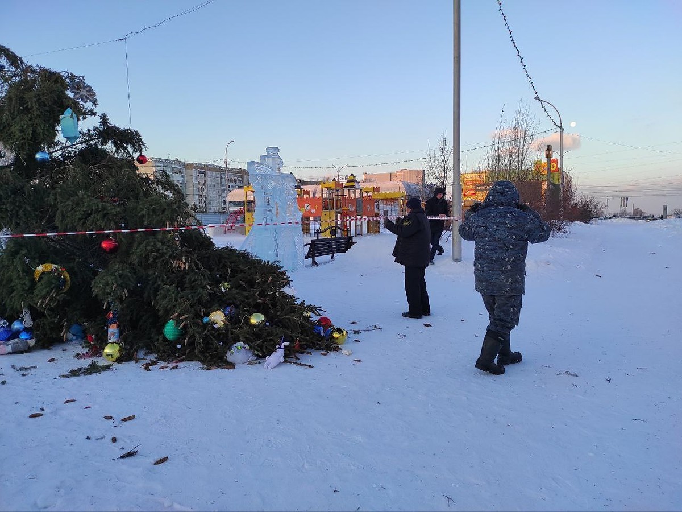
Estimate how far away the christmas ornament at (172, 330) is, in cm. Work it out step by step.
Edges: (172, 319), (172, 341)
Real span ≈ 23.4 cm
Span in the image = 341 − 319 = 22 px
Focal length ≈ 460 px
Depth = focal length × real span / span in the image = 460 × 23.4 / 22 = 489.3 cm
